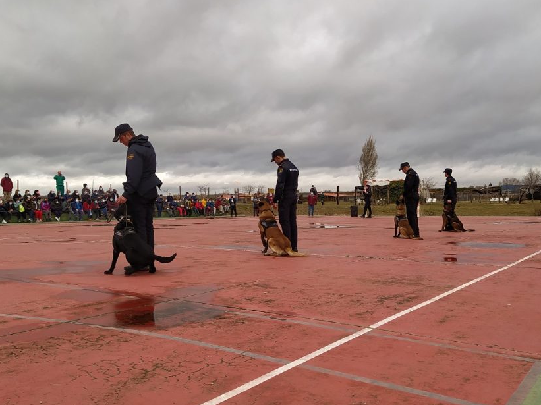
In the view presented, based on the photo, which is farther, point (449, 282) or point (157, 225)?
point (157, 225)

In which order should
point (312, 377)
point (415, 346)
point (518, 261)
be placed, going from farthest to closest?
point (518, 261) > point (415, 346) > point (312, 377)

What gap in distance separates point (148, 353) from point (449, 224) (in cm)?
1390

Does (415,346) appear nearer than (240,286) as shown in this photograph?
Yes

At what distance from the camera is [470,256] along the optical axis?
8982 mm

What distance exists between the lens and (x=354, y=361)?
320cm

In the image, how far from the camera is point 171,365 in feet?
10.3

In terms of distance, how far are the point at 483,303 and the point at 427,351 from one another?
6.11ft

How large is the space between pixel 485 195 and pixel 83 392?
73.9 meters

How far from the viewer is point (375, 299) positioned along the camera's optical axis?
5.14 metres

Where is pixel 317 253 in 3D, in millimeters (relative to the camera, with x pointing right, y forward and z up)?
(991, 9676, -1079)

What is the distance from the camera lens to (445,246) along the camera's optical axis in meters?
10.9

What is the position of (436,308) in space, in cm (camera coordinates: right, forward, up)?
(170, 471, -109)

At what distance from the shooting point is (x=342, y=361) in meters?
3.20

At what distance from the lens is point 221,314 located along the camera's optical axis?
4.53 metres

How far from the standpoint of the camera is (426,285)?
5.98 metres

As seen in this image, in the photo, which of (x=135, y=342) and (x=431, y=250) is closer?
(x=135, y=342)

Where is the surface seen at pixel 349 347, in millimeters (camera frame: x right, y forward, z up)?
(603, 3505, -1106)

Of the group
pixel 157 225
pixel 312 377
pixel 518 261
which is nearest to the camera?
pixel 312 377

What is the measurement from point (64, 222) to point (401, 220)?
18964 millimetres

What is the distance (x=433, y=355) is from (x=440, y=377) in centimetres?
42

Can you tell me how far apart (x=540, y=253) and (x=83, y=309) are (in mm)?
8688

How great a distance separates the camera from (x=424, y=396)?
267cm
